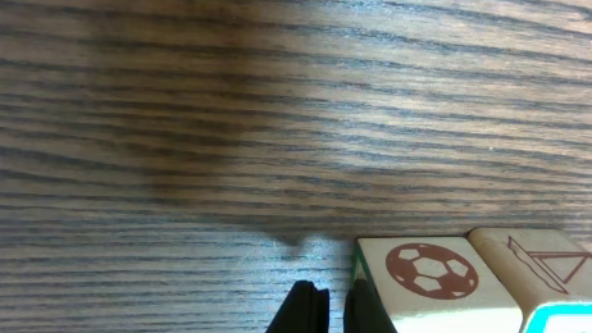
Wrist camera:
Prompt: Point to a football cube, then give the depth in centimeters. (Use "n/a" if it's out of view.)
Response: (431, 290), 8.7 cm

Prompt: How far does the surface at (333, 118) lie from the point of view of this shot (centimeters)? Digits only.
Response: 9.5

